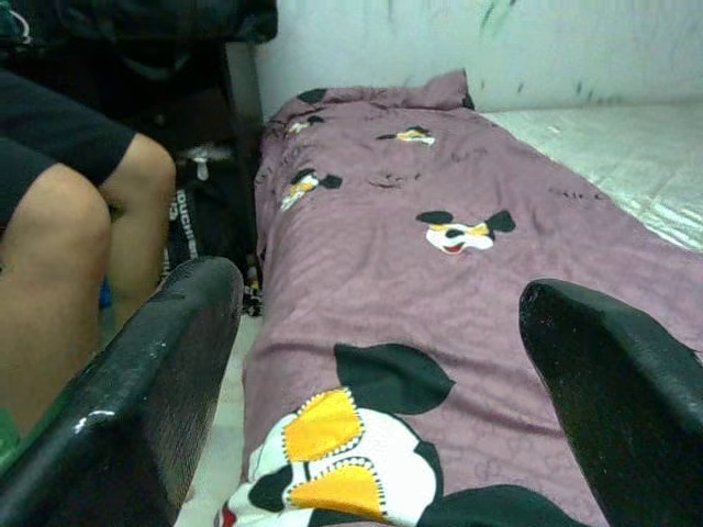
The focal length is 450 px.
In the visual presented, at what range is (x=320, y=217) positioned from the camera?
2.229 feet

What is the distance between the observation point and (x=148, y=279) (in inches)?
33.28

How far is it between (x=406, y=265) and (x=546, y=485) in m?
0.31

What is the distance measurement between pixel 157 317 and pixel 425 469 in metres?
0.27

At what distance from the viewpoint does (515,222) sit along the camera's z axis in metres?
0.63

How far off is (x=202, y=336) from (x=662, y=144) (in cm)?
121.0

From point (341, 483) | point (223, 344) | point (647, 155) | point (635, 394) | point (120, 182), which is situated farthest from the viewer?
point (647, 155)

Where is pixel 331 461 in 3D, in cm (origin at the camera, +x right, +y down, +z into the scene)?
(-1.6, 13.8, 31.5)

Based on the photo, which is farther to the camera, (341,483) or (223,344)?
(341,483)

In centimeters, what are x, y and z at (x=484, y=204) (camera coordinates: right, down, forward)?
(20.1, -9.4, 68.8)

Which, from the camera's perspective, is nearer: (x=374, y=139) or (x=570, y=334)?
(x=570, y=334)

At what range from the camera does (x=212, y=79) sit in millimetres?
935

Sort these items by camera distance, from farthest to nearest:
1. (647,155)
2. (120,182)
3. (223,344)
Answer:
1. (647,155)
2. (120,182)
3. (223,344)

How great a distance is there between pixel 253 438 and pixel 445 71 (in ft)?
4.00

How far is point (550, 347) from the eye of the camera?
0.09 m

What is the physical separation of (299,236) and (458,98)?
30.50 inches

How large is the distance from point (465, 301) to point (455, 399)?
0.14 meters

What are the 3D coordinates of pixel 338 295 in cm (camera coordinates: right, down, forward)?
(-1.7, 3.3, 49.1)

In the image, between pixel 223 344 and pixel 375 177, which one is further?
pixel 375 177

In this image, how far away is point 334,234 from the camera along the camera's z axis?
625 mm

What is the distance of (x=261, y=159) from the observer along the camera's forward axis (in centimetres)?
113.7

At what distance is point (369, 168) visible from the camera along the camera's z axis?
844mm

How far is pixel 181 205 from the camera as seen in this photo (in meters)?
1.03
